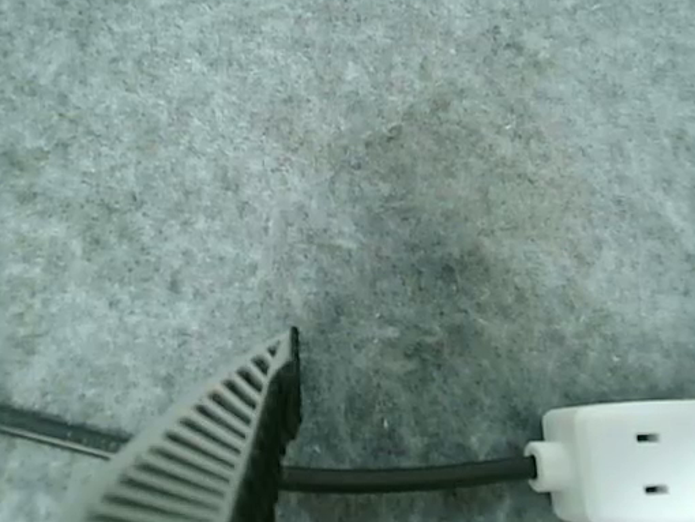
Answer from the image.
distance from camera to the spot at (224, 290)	16 cm
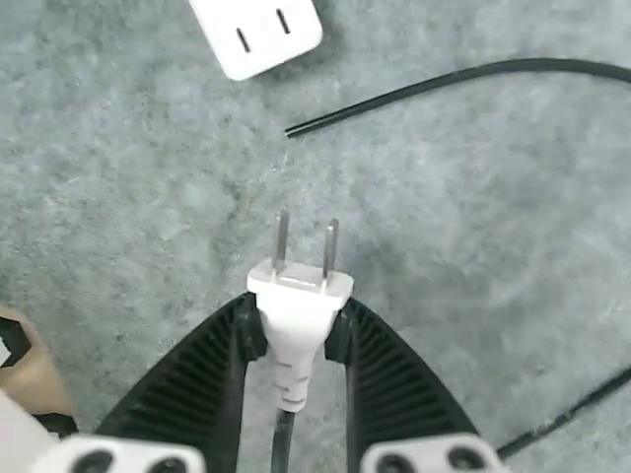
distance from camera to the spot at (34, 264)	17 cm
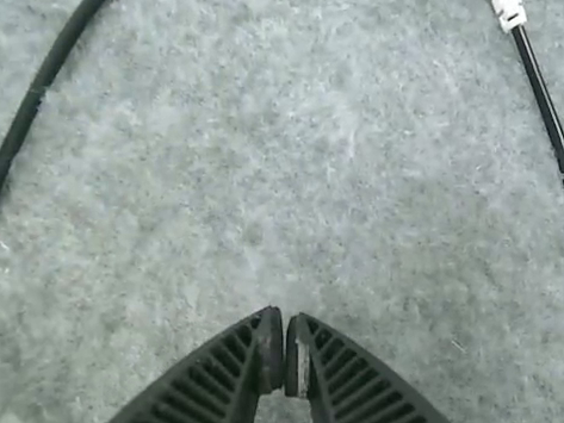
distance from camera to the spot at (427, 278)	17 cm
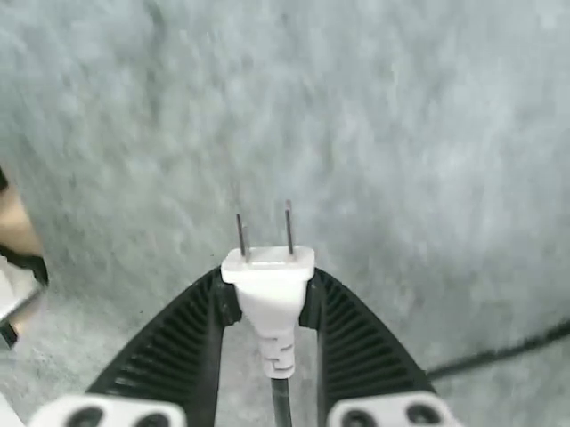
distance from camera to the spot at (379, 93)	14 cm
